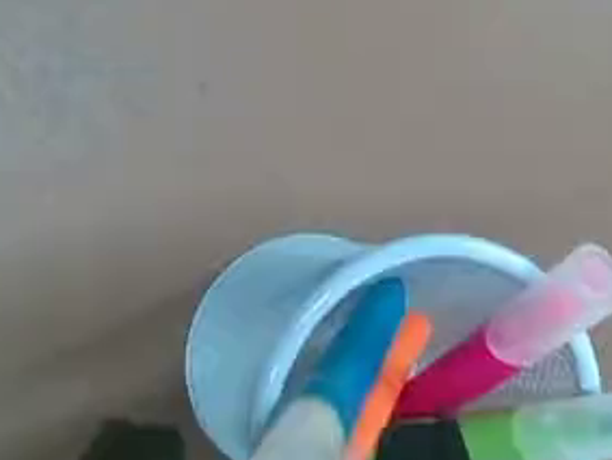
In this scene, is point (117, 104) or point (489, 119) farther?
point (489, 119)

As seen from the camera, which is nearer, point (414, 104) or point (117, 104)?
point (117, 104)

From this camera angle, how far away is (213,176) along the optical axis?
269 millimetres

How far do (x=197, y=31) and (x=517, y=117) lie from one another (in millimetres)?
121

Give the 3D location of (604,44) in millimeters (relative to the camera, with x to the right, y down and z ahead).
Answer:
(116, -72, 316)

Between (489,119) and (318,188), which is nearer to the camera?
(318,188)

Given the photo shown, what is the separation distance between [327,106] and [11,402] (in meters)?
0.14

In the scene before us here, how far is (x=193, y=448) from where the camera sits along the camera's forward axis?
26.9 cm

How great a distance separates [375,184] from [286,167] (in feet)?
0.11

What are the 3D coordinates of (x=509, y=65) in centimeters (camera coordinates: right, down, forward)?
(7.5, -6.1, 30.3)

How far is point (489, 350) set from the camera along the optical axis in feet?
0.69

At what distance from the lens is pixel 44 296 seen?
0.833 ft

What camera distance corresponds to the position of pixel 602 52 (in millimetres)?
316

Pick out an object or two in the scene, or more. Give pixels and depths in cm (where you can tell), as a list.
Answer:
- blue pen [344,355]: 19.1 cm
- cup [228,327]: 25.5 cm
- orange pen [381,402]
- pink pen [530,320]: 20.0 cm

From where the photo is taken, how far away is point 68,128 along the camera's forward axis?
25.4cm

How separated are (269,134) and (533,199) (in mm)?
104

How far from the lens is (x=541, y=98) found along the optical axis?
0.31 meters

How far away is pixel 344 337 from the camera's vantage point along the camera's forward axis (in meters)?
0.20
